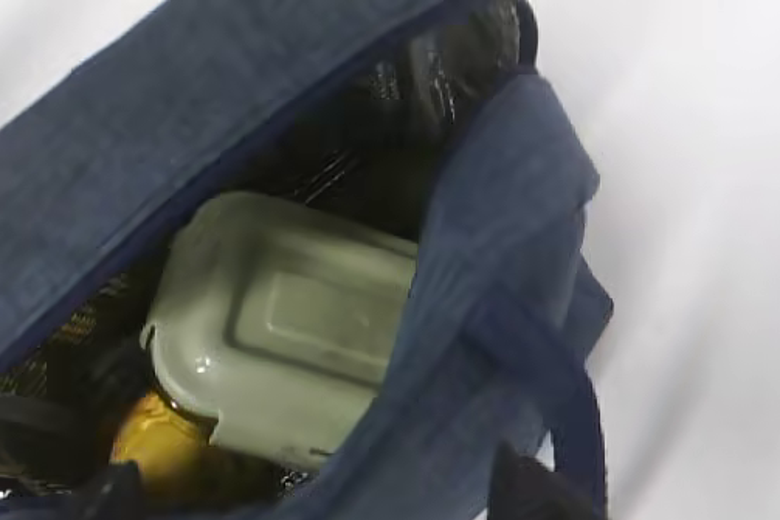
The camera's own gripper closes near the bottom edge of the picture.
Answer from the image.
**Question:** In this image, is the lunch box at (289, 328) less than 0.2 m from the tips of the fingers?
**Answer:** Yes

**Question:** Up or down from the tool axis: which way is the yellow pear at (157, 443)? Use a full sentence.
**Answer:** To aim directly at the yellow pear at (157, 443), the end effector must shift, in its own frame, down.

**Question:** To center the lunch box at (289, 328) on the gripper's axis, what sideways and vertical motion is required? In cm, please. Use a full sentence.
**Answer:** Aligning the claw with the lunch box at (289, 328) in the gripper's frame takes 0.7 cm to the left and 3.4 cm down.

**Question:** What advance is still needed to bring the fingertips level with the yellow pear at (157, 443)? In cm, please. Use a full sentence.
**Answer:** The forward offset of the yellow pear at (157, 443) from the gripper's fingertips along the gripper's pointing direction is 12.5 cm.

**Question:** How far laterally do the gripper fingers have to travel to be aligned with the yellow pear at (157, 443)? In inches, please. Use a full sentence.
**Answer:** In the left-right direction, the yellow pear at (157, 443) is displaced from the claw by 2.0 in to the left.

